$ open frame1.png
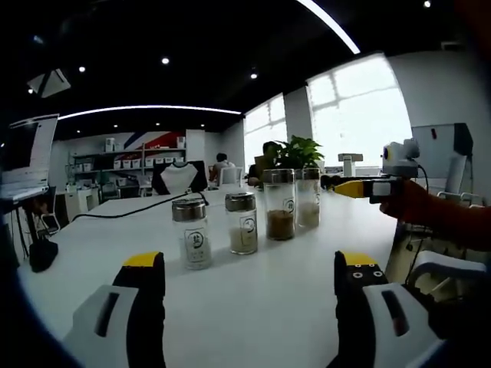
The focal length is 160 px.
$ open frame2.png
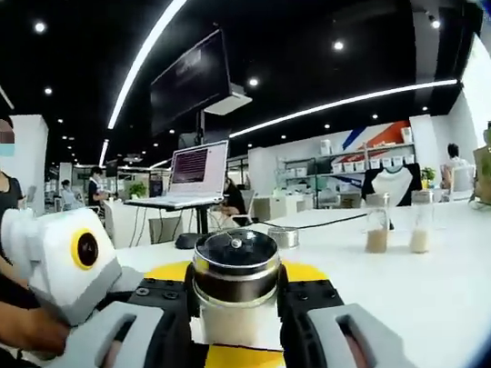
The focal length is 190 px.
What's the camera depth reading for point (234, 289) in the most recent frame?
roughly 3.3 inches

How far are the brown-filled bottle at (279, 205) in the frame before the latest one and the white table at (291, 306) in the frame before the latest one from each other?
roughly 6.6 inches

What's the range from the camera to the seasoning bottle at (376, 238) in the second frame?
roughly 12.2 inches

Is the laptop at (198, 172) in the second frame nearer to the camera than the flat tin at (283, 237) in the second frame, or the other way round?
the flat tin

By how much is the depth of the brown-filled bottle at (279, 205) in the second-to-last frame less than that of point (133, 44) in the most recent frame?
62.4 inches

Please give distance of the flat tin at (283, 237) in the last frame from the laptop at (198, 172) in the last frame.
roughly 25.5 inches

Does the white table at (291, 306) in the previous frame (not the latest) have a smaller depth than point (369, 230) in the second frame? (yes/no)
yes

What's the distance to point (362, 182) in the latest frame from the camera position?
roughly 171.7 inches

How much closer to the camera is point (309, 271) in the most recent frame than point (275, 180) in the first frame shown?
6.7 inches

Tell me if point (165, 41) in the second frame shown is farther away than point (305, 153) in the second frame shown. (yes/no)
no

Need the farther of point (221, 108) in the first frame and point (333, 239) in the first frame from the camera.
point (221, 108) in the first frame

